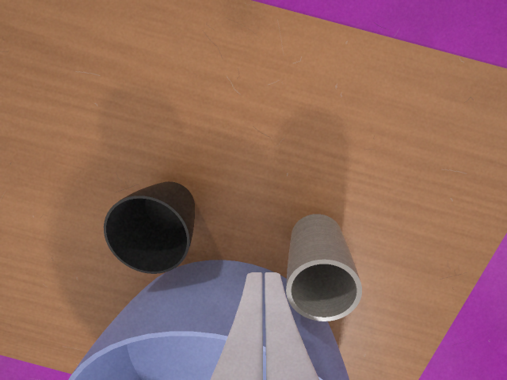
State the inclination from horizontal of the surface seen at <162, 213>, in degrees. 0 deg
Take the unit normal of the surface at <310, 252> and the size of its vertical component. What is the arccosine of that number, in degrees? 89 deg
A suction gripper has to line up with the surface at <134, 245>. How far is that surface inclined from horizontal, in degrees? 81 deg
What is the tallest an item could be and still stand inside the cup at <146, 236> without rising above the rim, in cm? 4cm
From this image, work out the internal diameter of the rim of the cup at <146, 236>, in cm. 5cm
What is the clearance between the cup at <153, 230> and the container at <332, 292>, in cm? 6cm
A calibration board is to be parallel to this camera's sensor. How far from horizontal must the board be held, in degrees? 22 deg
